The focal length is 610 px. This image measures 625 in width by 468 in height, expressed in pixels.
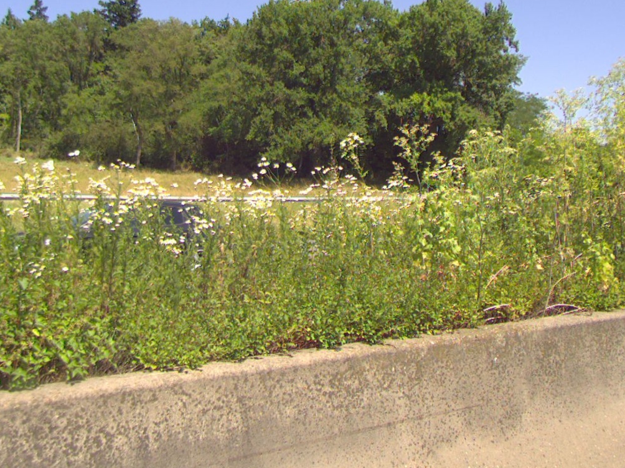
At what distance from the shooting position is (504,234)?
4.04 meters

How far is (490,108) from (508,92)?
298cm

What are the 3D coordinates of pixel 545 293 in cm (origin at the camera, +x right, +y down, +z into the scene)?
(143, 35, 405)

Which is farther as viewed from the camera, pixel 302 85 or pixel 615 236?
pixel 302 85

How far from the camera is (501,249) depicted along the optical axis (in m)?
3.84

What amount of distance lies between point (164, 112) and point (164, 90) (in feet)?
9.95

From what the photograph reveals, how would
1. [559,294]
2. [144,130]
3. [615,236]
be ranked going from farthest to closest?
[144,130] > [615,236] > [559,294]

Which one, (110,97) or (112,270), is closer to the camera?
(112,270)

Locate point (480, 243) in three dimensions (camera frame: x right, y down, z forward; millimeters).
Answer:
(1112, 57, 4311)

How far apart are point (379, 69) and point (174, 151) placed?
85.9ft

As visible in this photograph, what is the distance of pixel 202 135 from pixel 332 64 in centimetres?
2128

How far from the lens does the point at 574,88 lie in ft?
18.1

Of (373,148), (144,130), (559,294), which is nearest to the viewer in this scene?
(559,294)

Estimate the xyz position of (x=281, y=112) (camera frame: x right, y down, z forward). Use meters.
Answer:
(-2.73, -10.26, 53.13)

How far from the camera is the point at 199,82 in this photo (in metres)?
77.6

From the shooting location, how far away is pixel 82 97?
7185cm

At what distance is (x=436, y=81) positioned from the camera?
55.2 metres

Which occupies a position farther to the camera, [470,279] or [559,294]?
[559,294]

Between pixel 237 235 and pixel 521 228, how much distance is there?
7.24ft

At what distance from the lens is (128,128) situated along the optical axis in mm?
73117

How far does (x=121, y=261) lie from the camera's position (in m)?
3.33

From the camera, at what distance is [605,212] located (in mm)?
5435

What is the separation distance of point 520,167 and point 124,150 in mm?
73561
